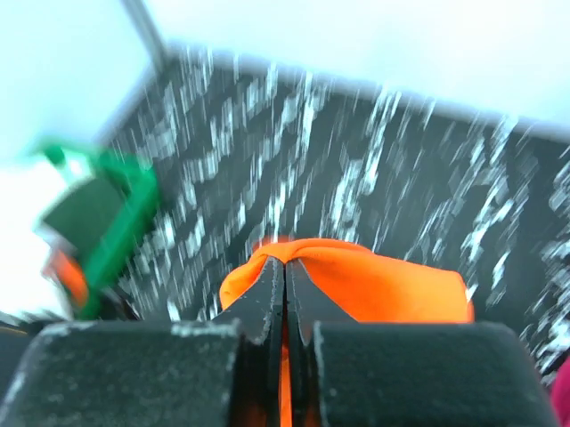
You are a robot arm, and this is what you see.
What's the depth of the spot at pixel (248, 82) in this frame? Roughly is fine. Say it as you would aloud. Seventy-four centimetres
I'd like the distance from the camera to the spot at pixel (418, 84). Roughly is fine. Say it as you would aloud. Sixty-three centimetres
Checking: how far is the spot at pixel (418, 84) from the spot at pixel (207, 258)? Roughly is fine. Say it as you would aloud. Forty-nine centimetres
